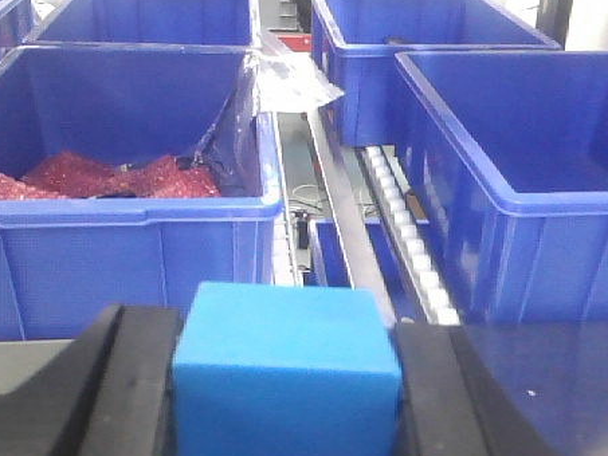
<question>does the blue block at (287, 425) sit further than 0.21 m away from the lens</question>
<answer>No</answer>
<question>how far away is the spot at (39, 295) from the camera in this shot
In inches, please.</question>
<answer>Close to 23.6 in.</answer>
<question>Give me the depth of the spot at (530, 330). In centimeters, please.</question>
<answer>The depth is 65.1 cm.</answer>
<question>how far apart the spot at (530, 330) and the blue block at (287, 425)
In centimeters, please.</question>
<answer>Just about 59.5 cm.</answer>
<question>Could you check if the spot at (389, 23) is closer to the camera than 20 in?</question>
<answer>No</answer>
